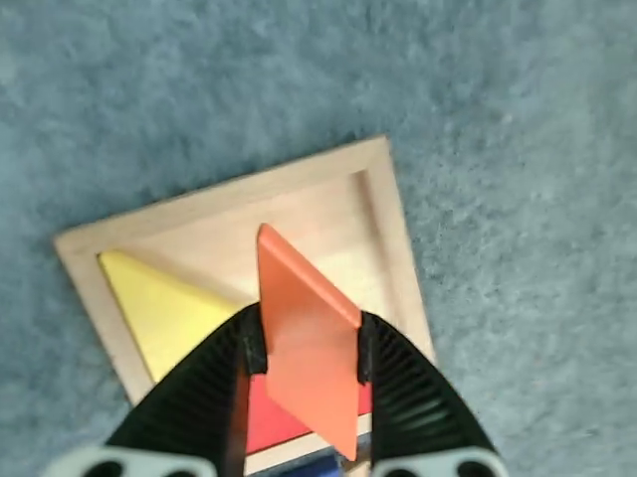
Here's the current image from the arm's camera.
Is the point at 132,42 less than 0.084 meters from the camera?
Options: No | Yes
No
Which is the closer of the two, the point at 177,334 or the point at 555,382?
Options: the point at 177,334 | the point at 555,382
the point at 177,334
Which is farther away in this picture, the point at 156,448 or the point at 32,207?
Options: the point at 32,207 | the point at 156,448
the point at 32,207
